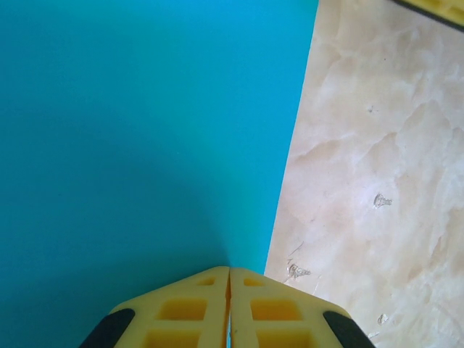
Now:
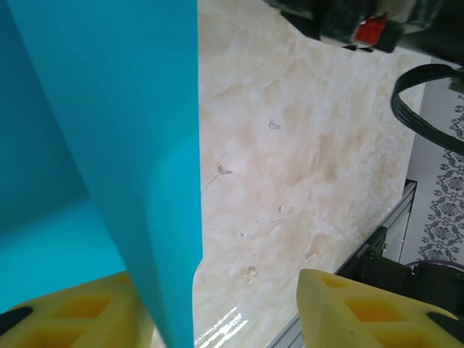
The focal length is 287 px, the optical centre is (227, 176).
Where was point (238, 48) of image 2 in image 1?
[335, 86]
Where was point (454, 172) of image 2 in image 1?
out of view
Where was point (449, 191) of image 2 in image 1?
out of view
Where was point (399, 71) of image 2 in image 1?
out of view
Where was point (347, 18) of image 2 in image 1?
moved
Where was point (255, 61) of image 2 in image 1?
[361, 106]
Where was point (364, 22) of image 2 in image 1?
moved
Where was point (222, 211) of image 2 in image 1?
hidden
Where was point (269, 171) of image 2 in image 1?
[369, 266]
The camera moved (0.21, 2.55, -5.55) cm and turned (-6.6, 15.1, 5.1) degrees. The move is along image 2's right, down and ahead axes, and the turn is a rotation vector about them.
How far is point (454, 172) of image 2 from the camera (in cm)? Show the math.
Match in image 1: out of view, so can't triangulate
Depth by eye ≈ 61.4 cm
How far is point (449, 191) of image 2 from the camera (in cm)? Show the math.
Match in image 1: out of view, so can't triangulate
Depth by eye ≈ 62.9 cm
